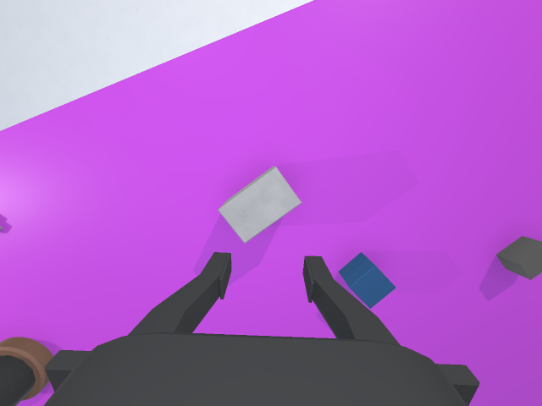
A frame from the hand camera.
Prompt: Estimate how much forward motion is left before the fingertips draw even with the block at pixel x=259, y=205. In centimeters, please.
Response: About 10.0 centimeters.

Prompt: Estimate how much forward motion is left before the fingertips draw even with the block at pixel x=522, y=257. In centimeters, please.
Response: About 13.6 centimeters.

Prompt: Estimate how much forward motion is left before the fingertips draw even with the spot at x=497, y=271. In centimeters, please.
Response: About 15.6 centimeters.

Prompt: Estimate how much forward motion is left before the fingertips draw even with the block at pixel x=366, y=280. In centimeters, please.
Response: About 10.9 centimeters.

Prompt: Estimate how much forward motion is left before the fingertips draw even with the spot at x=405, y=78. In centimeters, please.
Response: About 18.8 centimeters.

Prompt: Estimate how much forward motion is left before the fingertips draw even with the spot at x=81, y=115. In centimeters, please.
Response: About 16.7 centimeters.

